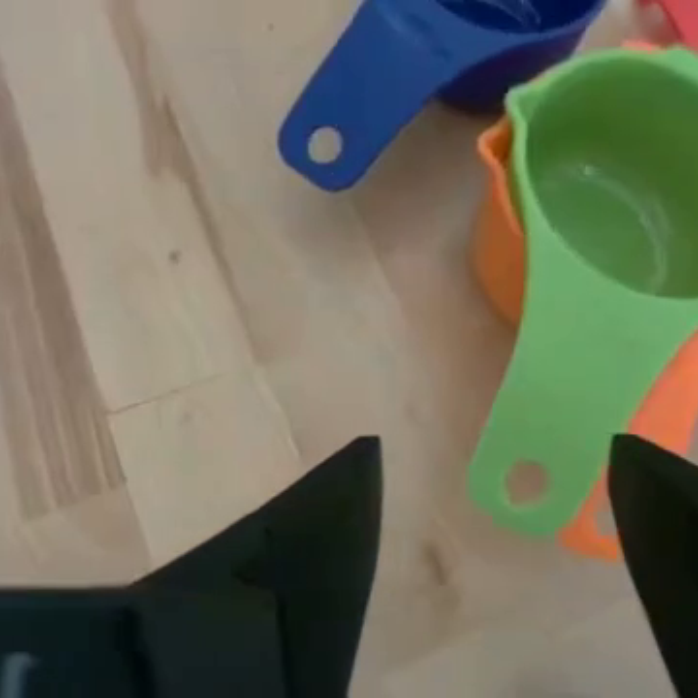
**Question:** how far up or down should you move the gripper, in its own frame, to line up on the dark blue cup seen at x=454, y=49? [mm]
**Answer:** up: 74

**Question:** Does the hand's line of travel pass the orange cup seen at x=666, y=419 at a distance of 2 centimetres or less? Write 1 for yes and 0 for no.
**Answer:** 0

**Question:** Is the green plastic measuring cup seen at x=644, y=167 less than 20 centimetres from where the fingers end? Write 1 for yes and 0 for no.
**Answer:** 1

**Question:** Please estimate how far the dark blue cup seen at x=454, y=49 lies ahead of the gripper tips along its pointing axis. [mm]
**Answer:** 106

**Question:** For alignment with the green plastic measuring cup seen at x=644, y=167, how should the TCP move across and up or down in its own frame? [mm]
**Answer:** right: 55 / up: 41

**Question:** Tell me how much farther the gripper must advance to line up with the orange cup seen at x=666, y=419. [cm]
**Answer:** 3.5

